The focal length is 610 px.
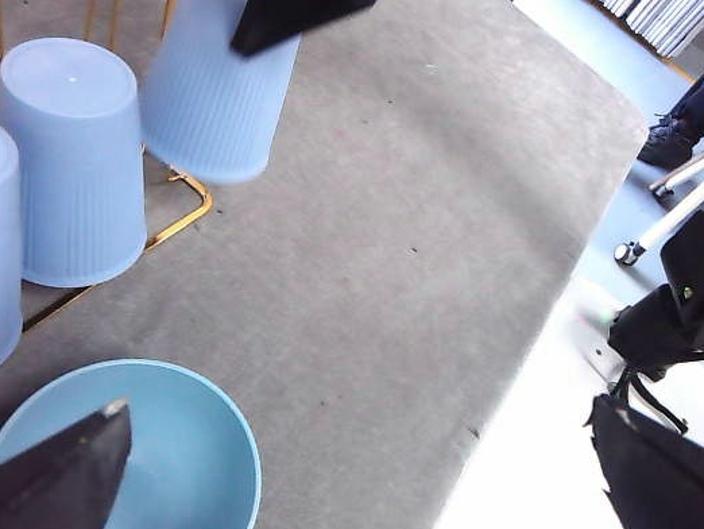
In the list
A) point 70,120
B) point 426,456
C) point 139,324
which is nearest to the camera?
point 70,120

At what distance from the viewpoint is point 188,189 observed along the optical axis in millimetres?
463

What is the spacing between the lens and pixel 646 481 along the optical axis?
0.323ft

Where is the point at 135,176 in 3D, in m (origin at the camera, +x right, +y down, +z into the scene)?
(-0.111, -0.046, 0.319)

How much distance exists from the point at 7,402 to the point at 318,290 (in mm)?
209

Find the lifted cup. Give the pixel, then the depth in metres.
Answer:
(211,80), 0.331 metres

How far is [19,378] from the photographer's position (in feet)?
1.124

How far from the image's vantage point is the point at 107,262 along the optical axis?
33.6 cm

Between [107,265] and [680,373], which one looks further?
[680,373]

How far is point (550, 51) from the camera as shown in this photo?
2.759 ft

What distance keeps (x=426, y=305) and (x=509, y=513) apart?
0.162 m

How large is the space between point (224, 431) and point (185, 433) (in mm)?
25

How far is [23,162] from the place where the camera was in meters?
0.279

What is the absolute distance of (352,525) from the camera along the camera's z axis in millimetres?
366

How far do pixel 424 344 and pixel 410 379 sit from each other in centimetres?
3.4

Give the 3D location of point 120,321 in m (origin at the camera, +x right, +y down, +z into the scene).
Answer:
(-0.143, 0.036, 0.383)

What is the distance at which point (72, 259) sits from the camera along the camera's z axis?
322 mm

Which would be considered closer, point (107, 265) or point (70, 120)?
point (70, 120)

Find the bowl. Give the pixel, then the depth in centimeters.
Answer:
(151,486), 32.6 centimeters
